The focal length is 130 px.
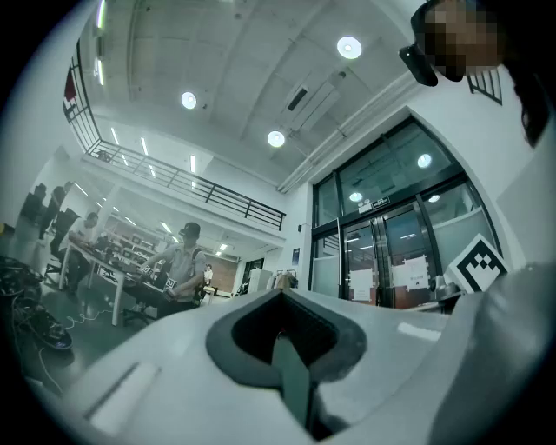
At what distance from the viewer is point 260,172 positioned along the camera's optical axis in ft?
14.543

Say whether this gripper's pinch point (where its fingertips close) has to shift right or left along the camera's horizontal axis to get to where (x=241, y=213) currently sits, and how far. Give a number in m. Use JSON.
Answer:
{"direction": "left", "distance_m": 1.120}

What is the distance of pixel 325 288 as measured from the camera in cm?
249.5

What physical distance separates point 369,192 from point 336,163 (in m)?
1.314

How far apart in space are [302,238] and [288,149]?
3.055 m

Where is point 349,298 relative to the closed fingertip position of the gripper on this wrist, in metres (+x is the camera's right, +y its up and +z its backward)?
(1.209, -1.254, -1.805)

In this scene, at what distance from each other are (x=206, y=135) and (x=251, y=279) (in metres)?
5.240

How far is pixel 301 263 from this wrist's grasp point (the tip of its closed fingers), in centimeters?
304.5

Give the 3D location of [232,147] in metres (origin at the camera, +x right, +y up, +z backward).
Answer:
(-1.642, 2.666, -4.085)

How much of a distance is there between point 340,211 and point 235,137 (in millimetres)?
4328

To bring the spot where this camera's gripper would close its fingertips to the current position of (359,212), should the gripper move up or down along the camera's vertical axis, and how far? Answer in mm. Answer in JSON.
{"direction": "up", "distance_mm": 252}

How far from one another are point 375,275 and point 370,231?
758mm

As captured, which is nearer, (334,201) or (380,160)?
(380,160)

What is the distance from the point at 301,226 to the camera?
135.23 inches

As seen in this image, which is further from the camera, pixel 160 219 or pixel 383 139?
pixel 160 219

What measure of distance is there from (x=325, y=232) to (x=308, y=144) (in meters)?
3.016

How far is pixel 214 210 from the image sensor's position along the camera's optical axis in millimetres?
3142

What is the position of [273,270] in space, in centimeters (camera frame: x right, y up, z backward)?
(-18.5, -150.5, -396.7)

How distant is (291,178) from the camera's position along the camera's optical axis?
4.148 metres

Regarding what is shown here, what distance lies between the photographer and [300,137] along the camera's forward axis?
377.5 centimetres

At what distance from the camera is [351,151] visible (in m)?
2.795

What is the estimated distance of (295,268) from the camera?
120.64 inches

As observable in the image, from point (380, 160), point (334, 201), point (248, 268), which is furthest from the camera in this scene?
point (248, 268)

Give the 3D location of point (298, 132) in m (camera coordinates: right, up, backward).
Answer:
(0.607, 2.854, -3.620)

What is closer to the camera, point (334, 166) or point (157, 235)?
point (334, 166)

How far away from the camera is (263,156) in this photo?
15.207ft

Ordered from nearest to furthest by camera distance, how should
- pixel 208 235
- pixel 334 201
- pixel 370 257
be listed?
pixel 370 257
pixel 334 201
pixel 208 235
